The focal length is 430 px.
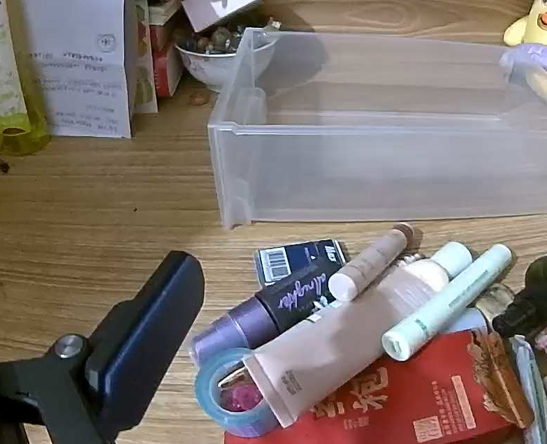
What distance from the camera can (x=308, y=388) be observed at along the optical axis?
0.555ft

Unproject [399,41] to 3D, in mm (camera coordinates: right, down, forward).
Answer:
(105, -155, 333)

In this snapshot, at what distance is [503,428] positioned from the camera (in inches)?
5.76

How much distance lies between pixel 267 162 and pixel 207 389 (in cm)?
12.9

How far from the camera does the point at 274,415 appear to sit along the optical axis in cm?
17.2

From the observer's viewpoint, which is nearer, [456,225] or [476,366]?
[476,366]

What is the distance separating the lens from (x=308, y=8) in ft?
1.414

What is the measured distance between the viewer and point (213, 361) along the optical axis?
188 mm

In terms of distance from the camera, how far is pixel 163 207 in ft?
0.978

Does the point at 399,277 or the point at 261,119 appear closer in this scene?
the point at 399,277

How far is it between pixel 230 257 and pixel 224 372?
92 mm

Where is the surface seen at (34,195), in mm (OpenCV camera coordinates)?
(-194, -10, 307)

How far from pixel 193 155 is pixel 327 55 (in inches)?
5.67

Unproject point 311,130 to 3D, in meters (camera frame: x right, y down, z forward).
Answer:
(0.020, -0.049, 0.227)

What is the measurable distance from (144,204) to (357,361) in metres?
0.188

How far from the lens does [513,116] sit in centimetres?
35.0

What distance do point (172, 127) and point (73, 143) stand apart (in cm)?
9.7

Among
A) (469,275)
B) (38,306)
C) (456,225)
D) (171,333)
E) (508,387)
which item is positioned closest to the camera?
(171,333)

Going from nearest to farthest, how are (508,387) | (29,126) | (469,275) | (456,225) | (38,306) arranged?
(508,387)
(469,275)
(38,306)
(456,225)
(29,126)

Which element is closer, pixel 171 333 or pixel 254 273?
pixel 171 333

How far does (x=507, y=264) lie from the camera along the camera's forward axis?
22.5cm

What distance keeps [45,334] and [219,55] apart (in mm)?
271

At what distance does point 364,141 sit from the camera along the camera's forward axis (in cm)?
23.0
